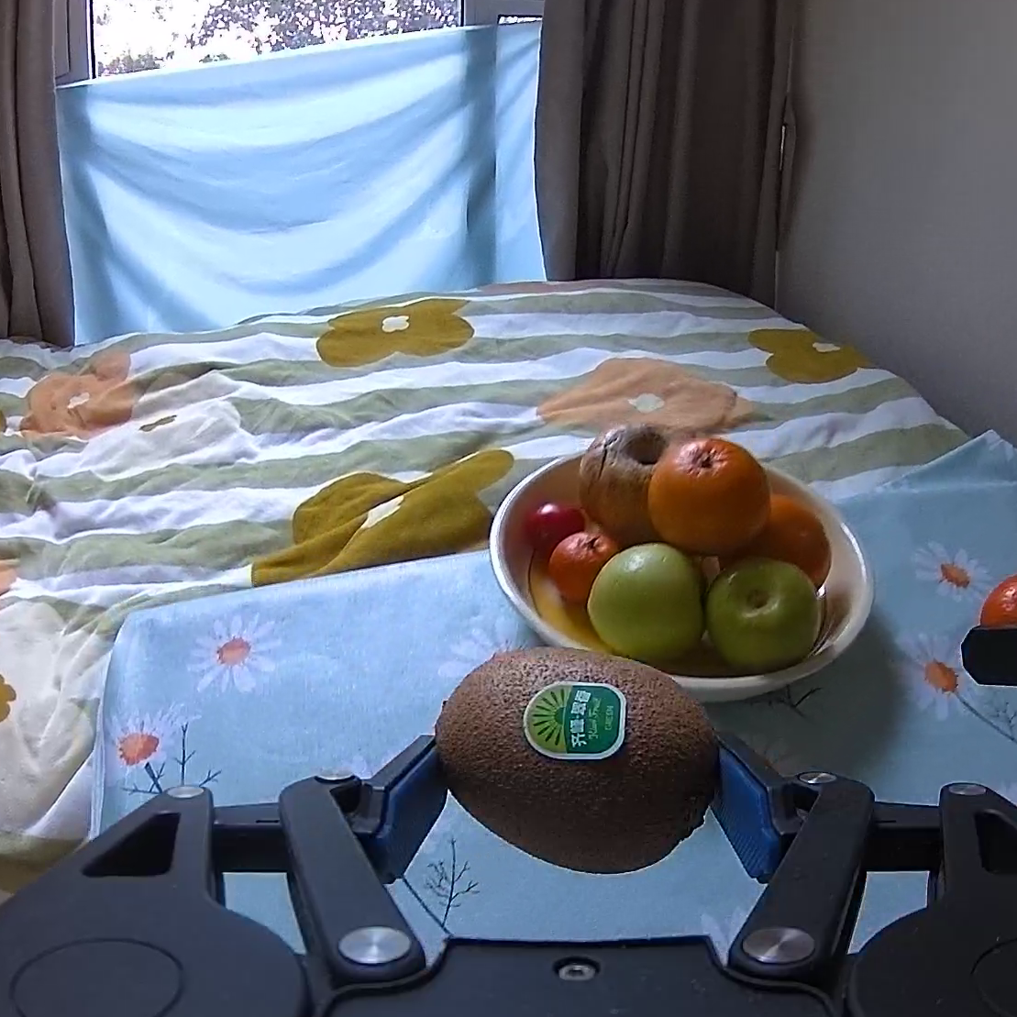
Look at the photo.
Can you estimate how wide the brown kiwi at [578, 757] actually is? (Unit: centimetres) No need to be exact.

6 cm.

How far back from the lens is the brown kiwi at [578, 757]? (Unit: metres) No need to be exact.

0.12 m.

